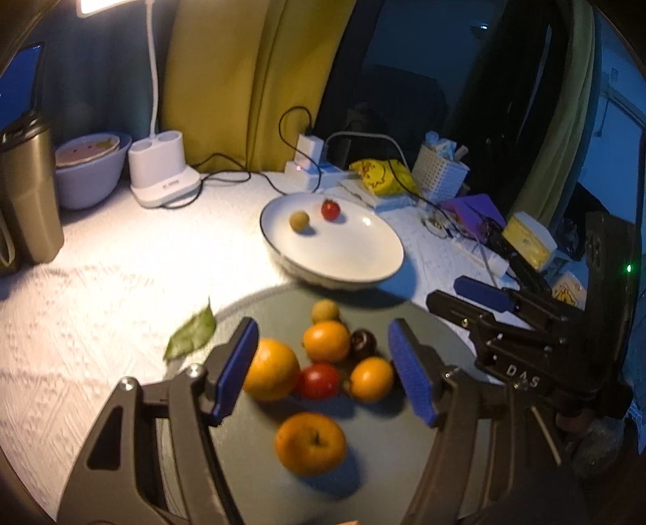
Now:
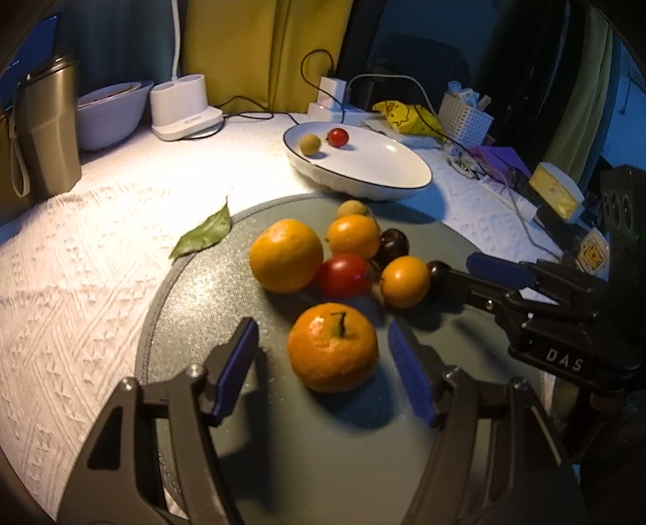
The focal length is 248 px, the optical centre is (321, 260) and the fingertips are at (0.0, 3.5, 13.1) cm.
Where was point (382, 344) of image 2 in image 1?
[352, 436]
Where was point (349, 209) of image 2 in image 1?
[323, 312]
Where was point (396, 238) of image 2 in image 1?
[364, 340]
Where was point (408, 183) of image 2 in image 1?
[380, 272]
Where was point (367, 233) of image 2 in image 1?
[338, 342]
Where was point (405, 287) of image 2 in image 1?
[371, 387]
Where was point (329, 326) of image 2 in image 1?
[306, 437]
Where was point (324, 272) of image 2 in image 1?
[301, 383]
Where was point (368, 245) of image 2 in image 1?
[339, 351]
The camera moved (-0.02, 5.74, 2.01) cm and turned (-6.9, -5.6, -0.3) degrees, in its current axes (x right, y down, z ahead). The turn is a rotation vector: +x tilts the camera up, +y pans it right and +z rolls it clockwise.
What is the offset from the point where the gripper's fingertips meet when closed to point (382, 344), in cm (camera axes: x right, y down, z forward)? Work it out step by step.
Same point in image 1: (352, 436)
Lens distortion: too large to triangulate
Depth ≈ 14.2 cm
Right of the camera ≈ 3.7 cm
Down from the camera ≈ 5.1 cm
From the fingertips = (right, down, depth) - fingertips = (3.7, 5.1, 14.2) - (0.0, 3.5, 13.1) = (3.7, 1.6, 1.1) cm
Between the fingers? no
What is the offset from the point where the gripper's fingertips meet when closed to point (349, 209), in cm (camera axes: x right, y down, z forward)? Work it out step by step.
Same point in image 1: (323, 312)
Lens distortion: small
With the camera's turn undone = (323, 312) rotated by (6.9, 5.6, 0.3) degrees = (347, 282)
Disparity in y = 282 - 209 = 73 px
Pixels from centre = 282 - 260 = 22 px
Depth = (focal length · move down - pixels from centre · move ahead) / disparity = (248 · 5.74 - 22 · 2.01) / 73 = (1423.52 - 44.22) / 73 = 1379.3 / 73 = 18.9 cm
Right of the camera = (x - centre x) · depth / focal length = (349 - 321) · 18.9 / 248 = 2.1 cm
Down from the camera = (y - centre y) · depth / focal length = (209 - 260) · 18.9 / 248 = -3.9 cm
From the fingertips = (right, down, depth) - fingertips = (2.1, -3.9, 18.9) - (0.0, 3.5, 13.1) = (2.1, -7.4, 5.8) cm
Between the fingers? no
